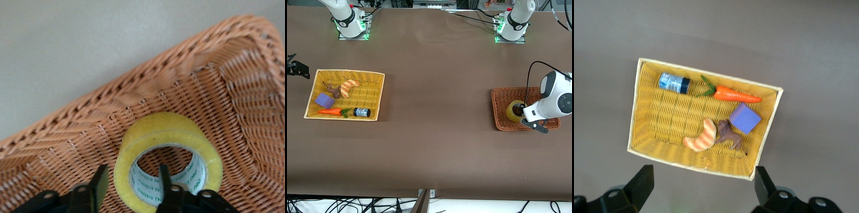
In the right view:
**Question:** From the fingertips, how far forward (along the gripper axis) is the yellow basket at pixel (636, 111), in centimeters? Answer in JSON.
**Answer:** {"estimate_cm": 32.0}

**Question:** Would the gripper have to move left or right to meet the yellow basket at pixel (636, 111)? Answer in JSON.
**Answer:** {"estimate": "left"}

